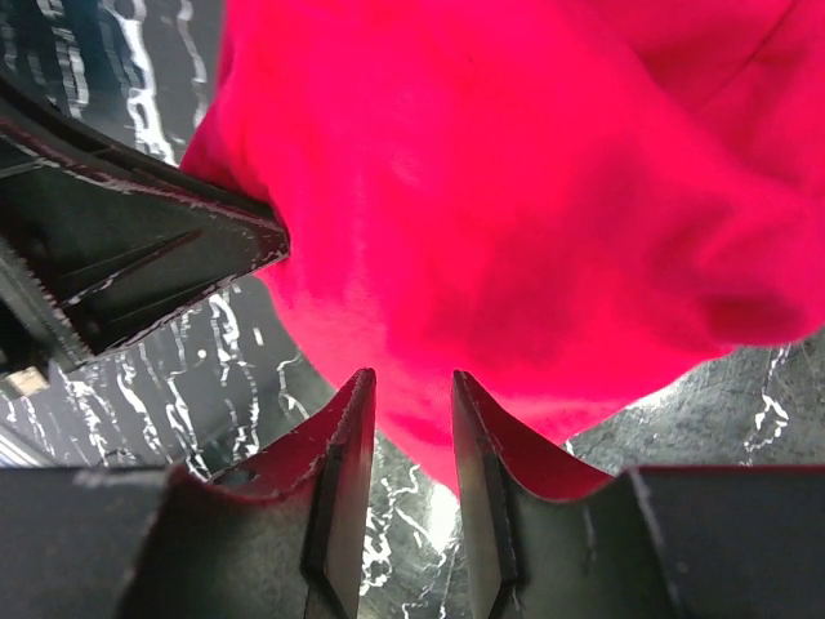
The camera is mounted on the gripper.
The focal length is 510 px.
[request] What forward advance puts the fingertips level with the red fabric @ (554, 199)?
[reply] Still 3.7 centimeters.
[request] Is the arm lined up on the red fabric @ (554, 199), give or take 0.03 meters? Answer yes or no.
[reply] no
